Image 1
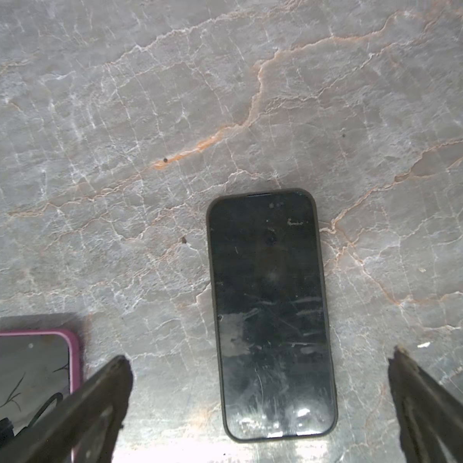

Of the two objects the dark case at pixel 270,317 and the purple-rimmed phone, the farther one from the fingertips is the purple-rimmed phone.
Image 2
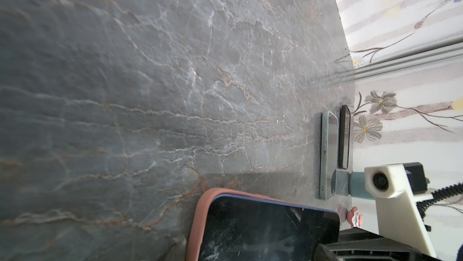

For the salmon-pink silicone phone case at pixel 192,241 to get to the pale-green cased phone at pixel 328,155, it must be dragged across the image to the right.
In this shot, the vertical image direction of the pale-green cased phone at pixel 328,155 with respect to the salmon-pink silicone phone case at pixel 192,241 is up.
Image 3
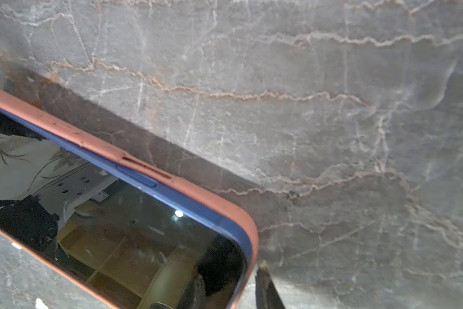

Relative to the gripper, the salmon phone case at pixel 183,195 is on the left.
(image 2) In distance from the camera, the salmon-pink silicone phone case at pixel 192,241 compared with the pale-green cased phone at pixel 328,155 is closer.
